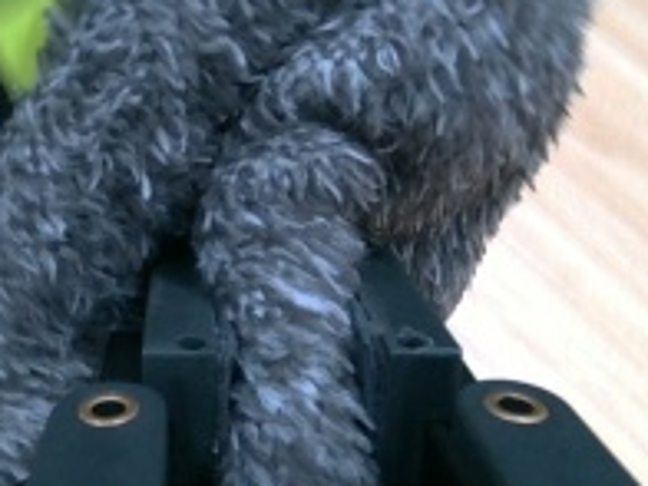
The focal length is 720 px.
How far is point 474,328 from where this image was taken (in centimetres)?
23.6

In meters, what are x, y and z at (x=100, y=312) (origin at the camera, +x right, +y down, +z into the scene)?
(-0.028, 0.009, 0.088)

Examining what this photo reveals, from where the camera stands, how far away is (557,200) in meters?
0.28

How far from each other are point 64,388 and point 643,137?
11.07 inches

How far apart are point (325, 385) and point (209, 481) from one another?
16 mm

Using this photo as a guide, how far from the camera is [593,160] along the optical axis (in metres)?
0.30

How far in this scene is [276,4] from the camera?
8.8cm

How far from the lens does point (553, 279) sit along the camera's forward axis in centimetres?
25.5

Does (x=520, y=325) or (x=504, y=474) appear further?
(x=520, y=325)

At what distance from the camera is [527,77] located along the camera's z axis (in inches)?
3.74

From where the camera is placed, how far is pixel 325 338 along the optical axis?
0.08 meters

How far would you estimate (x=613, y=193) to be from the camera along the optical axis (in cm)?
28.7

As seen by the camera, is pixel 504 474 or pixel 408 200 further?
pixel 408 200

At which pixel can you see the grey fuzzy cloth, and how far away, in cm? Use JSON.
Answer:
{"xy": [302, 94], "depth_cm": 8.9}

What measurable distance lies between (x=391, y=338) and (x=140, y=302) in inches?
1.30

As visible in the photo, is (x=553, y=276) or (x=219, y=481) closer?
(x=219, y=481)

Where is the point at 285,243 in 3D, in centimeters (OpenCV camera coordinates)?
(-0.5, 0.0, 8.6)

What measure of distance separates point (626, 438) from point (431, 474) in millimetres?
168
